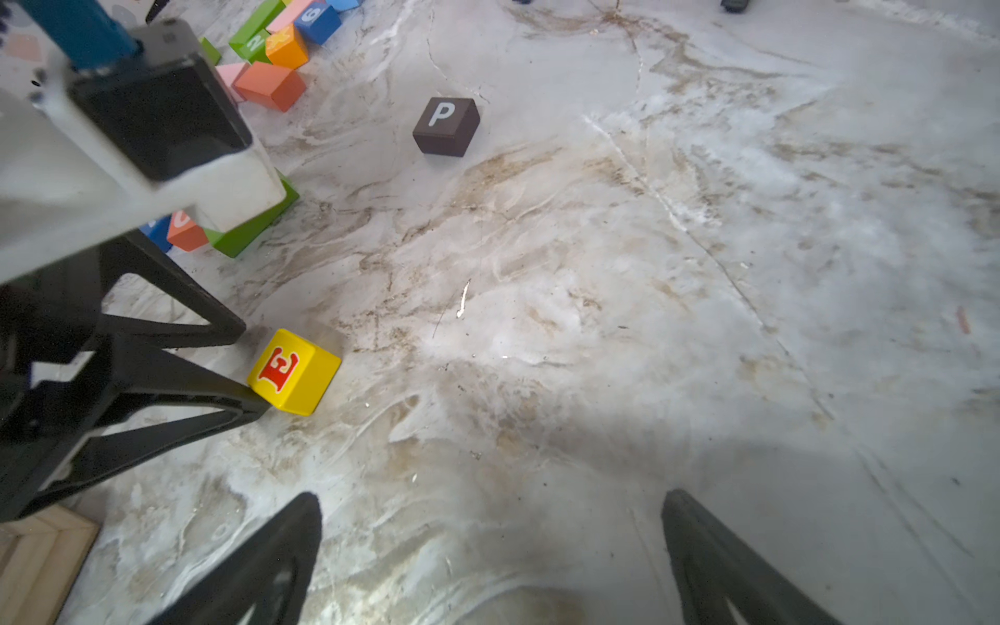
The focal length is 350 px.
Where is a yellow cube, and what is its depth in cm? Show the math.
Pixel: (293, 372)
Edge pixels: (261, 356), (324, 392)
Apparent span = sqrt((324 - 261)^2 + (392 - 356)^2) = 73 px
True span: about 3.3 cm
Depth = focal length * true span / apparent span = 350 * 3.3 / 73 = 15.8 cm
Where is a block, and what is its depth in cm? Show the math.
Pixel: (449, 120)
Edge pixels: (417, 123), (476, 128)
Apparent span = sqrt((476 - 417)^2 + (128 - 123)^2) = 59 px
True span: about 3.5 cm
Depth = focal length * true span / apparent span = 350 * 3.5 / 59 = 20.8 cm
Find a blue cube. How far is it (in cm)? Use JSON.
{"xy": [317, 22], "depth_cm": 30.8}
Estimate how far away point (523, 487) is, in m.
0.13
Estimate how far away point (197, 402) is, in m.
0.14
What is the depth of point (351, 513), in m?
0.15
